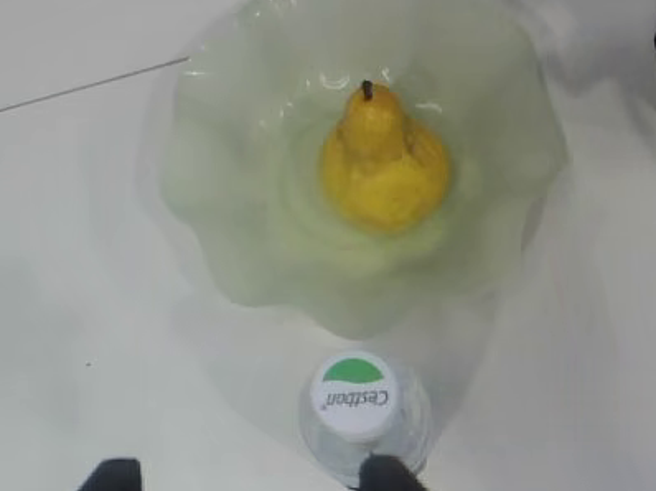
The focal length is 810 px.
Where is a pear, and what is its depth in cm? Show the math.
Position in the image: (383, 163)
Edge pixels: (337, 123), (428, 216)
Span in the image = √((428 − 337)² + (216 − 123)²) = 130 px
Real span ≈ 7.4 cm
Distance = focal length × real span / span in the image = 810 × 7.4 / 130 = 46.1 cm
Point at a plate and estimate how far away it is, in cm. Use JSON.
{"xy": [231, 215], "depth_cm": 47.7}
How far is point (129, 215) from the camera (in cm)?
52.2
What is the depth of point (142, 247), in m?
0.514
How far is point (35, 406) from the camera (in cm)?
50.1
